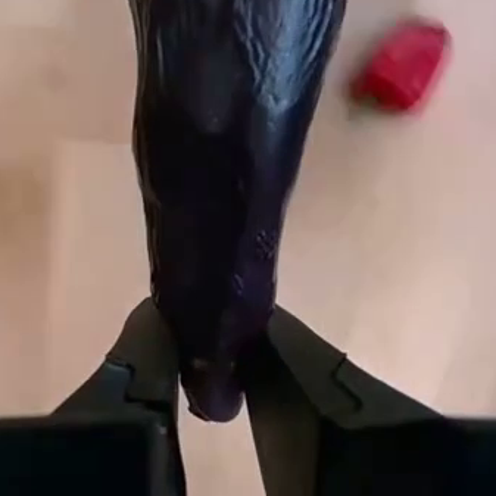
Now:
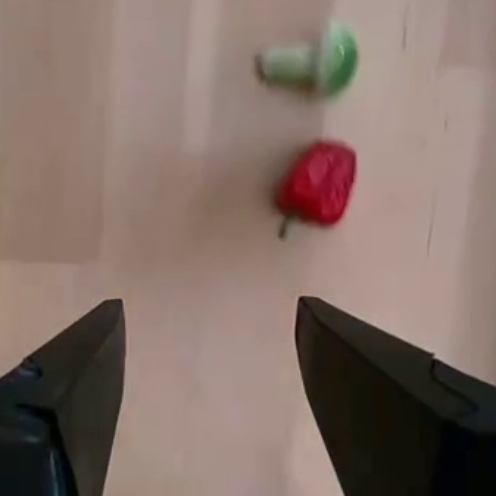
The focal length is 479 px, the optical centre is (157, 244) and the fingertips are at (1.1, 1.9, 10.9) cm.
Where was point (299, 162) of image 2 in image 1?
[383, 43]
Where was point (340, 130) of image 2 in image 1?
[437, 5]
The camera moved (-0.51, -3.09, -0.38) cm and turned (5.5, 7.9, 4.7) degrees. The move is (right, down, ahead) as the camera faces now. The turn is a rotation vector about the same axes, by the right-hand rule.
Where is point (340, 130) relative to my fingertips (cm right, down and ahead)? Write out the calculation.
Same point in image 1: (437, 5)
Lens distortion: small
Without the rotation = (437, 5) rotated by (-5.5, -7.9, -4.7) degrees = (329, 56)
Disparity in y = 56 − 130 = -74 px
Pixels from centre = 56 − 244 = -188 px
Depth = (focal length × move down − pixels from centre × move ahead) / disparity = (479 × (-3.09) − (-188) × (-0.38)) / (-74) = (-1480.11 − 71.44) / (-74) = -1551.55 / (-74) = 21.0 cm
Right of the camera = (x − centre x) × depth / focal length = (340 − 157) × 21.0 / 479 = 8.0 cm
Down from the camera = (y − centre y) × depth / focal length = (130 − 244) × 21.0 / 479 = -5.0 cm
From the fingertips = (right, down, depth) − fingertips = (8.0, -5.0, 21.0) − (1.1, 1.9, 10.9) = (6.9, -6.9, 10.1) cm
Between the fingers? no
